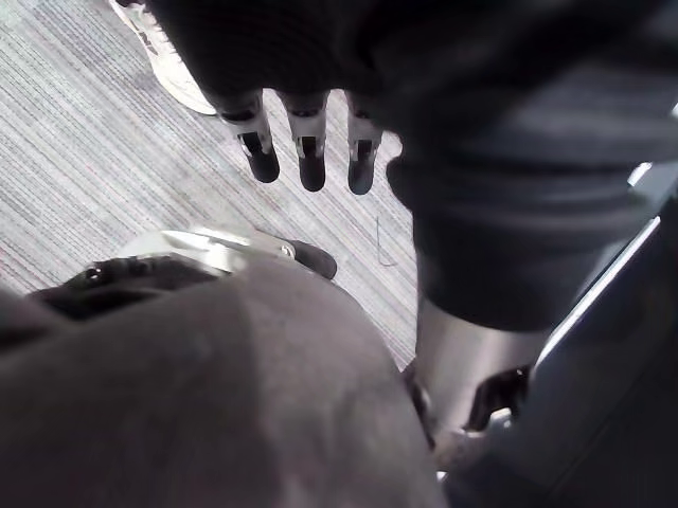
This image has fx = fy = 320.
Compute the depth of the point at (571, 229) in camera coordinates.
2.4 inches.
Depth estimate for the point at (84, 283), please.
5.9 inches.
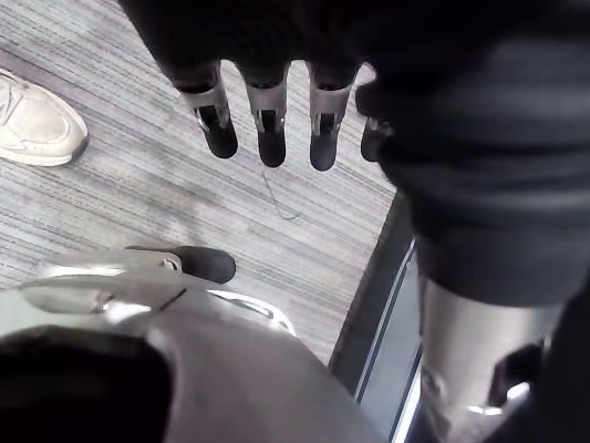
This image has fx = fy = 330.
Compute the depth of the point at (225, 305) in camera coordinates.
5.8 inches.
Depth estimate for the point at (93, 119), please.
20.8 inches.
